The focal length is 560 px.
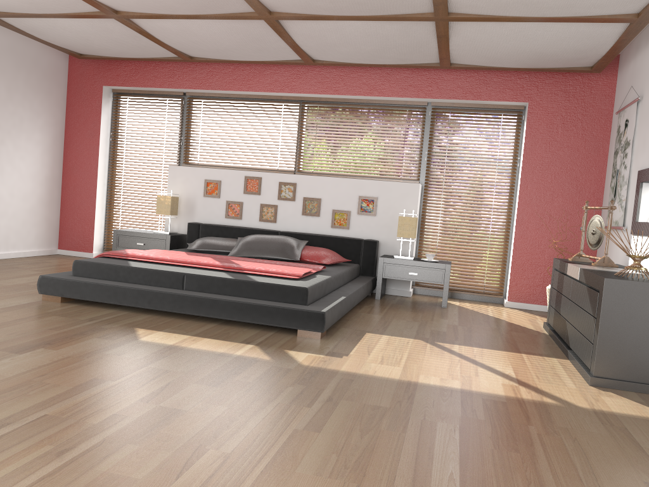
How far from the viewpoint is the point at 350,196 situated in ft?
19.9

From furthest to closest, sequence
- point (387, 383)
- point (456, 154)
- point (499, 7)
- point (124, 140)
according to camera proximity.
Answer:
point (124, 140) > point (456, 154) > point (499, 7) > point (387, 383)

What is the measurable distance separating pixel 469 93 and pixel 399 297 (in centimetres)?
224

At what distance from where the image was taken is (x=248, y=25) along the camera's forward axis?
4.84 m

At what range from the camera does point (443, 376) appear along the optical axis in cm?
307

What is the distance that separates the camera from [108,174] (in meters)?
7.07

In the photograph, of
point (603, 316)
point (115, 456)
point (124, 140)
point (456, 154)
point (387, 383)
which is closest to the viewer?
point (115, 456)

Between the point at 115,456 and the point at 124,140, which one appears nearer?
the point at 115,456

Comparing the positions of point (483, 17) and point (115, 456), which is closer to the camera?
point (115, 456)

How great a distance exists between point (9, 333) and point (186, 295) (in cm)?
109

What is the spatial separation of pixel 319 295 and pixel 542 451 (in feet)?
7.31

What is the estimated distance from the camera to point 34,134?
6472 mm

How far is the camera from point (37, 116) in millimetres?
6485

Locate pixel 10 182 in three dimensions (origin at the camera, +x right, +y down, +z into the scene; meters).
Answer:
(-3.46, -0.67, 6.20)

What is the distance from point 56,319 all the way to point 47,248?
12.0 feet

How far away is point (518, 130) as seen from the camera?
5944 mm

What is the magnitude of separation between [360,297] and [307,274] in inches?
30.3

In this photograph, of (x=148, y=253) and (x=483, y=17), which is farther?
(x=148, y=253)

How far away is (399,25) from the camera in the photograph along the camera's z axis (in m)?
4.50

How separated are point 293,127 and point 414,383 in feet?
13.8

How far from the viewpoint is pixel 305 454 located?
6.40 feet

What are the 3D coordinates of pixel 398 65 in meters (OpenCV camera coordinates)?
(0.75, -1.80, 5.71)

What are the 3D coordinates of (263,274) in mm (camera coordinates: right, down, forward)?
(-457, 234, 4199)
